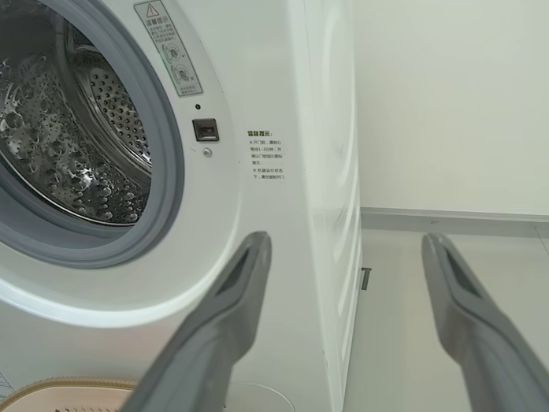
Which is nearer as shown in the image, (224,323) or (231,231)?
(224,323)

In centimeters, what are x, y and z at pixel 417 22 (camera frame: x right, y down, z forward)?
(28.3, -36.7, 76.4)

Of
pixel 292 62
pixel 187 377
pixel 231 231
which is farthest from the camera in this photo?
pixel 231 231

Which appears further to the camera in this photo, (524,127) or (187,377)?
(524,127)

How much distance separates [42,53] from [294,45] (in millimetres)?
612

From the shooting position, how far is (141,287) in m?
0.474

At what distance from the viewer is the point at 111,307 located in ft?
1.639

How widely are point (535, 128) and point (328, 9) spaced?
62.4cm

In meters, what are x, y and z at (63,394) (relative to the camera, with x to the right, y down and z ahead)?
(-0.280, 0.249, 0.529)

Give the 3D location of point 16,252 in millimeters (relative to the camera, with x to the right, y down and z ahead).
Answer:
(-311, 57, 507)

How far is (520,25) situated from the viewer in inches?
27.81

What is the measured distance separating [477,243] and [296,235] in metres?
0.763

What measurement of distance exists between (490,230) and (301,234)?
83.5 centimetres

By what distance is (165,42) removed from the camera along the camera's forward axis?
341 mm

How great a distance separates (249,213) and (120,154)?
565 millimetres

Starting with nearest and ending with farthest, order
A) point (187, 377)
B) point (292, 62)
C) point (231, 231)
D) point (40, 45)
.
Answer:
point (187, 377), point (292, 62), point (231, 231), point (40, 45)

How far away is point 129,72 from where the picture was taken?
1.165 ft

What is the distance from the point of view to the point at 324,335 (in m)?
0.425

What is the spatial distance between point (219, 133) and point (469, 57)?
64.1 cm

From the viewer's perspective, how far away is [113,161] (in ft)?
2.690

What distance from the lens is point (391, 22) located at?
2.564 feet

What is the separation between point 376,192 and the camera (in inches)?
38.11
